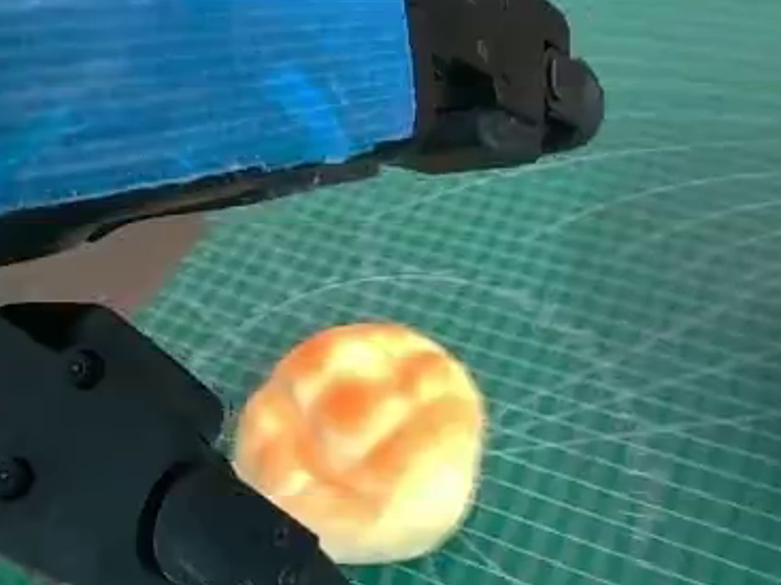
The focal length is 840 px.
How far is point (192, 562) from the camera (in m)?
0.09
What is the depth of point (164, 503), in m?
0.09
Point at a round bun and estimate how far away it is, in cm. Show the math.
Location: (362, 428)
Opposite edges: (281, 359), (463, 520)
Apparent size = sqrt((463 - 281)^2 + (520 - 359)^2) = 243 px
Physical size ≈ 7.4 cm
Distance from the camera = focal length * physical size / apparent size = 840 * 7.4 / 243 = 25.6 cm
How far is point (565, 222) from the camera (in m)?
0.35
